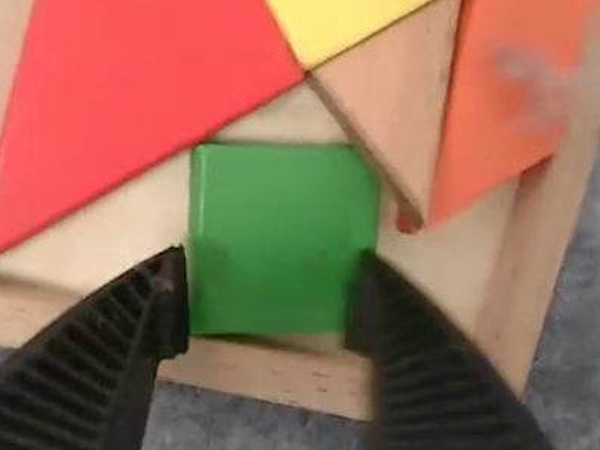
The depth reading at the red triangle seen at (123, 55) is 5.0 in.
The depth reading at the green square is 5.2 in.
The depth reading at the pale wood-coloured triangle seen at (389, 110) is 5.1 in.
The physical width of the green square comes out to 1.5 in.
